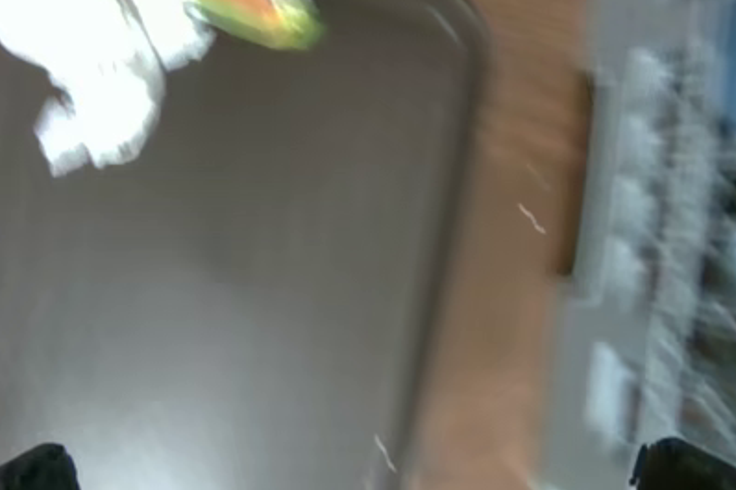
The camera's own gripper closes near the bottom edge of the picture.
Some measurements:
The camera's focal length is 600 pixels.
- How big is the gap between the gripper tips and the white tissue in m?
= 0.289
